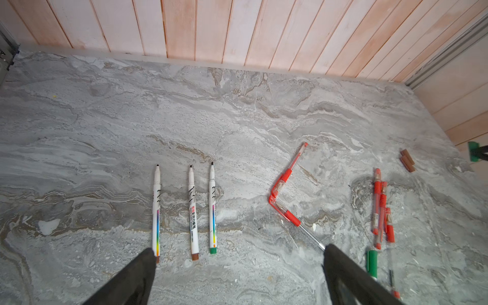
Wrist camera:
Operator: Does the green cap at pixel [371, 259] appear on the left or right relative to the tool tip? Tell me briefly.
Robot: Hmm, right.
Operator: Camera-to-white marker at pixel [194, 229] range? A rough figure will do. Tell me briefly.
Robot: Close to 10 in.
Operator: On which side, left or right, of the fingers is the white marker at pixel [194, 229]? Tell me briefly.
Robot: I'd say left.
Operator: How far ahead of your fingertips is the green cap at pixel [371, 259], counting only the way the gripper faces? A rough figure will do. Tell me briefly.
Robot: The green cap at pixel [371, 259] is 5 in ahead.
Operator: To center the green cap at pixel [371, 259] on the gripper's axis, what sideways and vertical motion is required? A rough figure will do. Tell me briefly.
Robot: Go 9 in right and 8 in down.
